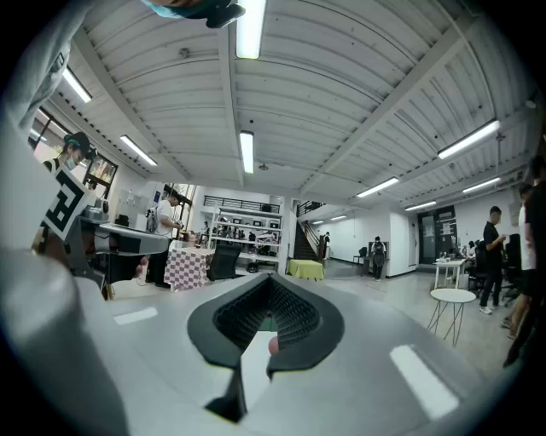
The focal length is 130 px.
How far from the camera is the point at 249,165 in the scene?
2.48m

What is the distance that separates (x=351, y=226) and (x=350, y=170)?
3.30m

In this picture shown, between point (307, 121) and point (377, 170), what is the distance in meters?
2.14

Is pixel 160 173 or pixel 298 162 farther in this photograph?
pixel 160 173

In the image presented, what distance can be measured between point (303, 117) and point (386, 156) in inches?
73.83

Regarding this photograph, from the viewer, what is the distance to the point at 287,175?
3.49 metres

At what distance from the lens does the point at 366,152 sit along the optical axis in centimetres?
205.1

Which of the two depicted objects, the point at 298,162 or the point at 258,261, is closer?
the point at 298,162

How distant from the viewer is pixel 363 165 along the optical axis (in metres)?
2.44

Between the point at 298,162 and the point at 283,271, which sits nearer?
the point at 298,162

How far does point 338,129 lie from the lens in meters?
1.72

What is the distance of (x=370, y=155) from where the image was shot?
82.24 inches

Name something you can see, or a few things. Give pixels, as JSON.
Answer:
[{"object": "green box", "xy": [266, 324]}]

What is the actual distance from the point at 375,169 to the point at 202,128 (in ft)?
12.37

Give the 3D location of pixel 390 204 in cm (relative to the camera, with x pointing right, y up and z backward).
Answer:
(419.5, 30.8, -362.4)

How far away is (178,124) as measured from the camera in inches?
71.07

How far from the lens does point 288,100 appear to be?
54.64 inches

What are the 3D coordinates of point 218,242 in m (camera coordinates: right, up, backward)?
(-1.723, -0.945, -4.021)
